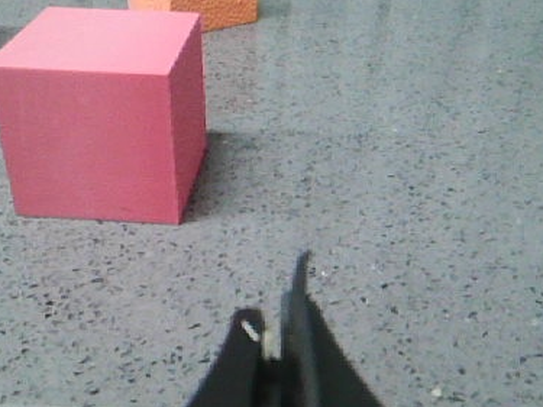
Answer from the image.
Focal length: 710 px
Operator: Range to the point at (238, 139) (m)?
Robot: 0.313
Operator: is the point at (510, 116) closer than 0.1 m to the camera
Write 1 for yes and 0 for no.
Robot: 0
